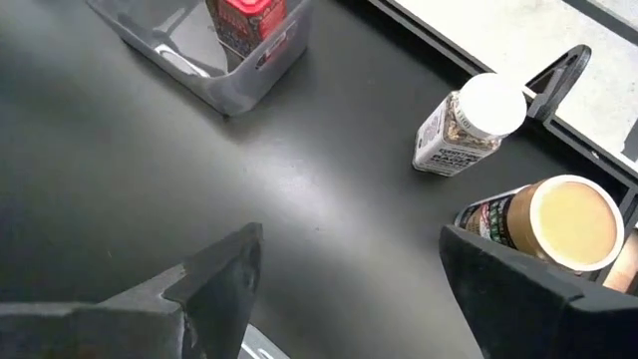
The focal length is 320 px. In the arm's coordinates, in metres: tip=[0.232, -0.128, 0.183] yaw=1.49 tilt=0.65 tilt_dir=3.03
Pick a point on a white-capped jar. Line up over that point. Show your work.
White-capped jar: at (468, 124)
Where the gripper would land: (327, 263)
Error right in the image ≈ 0.088 m
Error up in the image ≈ 0.086 m
Image right, in the arm's axes = (cos(yaw), sin(yaw)) = (cos(1.49), sin(1.49)) = (0.081, 0.997)
Image up, in the arm's axes = (-sin(yaw), cos(yaw)) = (-0.997, 0.081)
Move = error right × image right + error up × image up = 0.088 × (0.081, 0.997) + 0.086 × (-0.997, 0.081) = (-0.079, 0.095) m
Goal = tip + move = (0.232, -0.128) + (-0.079, 0.095) = (0.153, -0.033) m
Length of the move = √((-0.079)² + 0.095²) = 0.124 m
Lined up before moving (within 0.02 m)? 0.124 ≥ 0.02, so no
